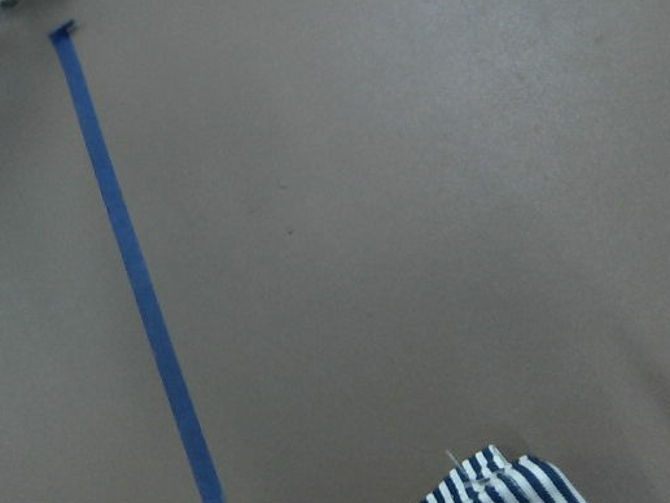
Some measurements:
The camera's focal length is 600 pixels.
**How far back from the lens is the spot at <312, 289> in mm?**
253 mm

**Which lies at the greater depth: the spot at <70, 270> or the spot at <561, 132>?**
the spot at <70, 270>

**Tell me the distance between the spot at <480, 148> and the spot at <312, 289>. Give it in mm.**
91 mm

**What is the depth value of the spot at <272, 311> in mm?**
255 mm

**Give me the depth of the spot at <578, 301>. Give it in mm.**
227 mm

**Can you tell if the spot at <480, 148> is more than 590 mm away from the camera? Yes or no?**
no

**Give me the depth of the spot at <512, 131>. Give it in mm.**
246 mm

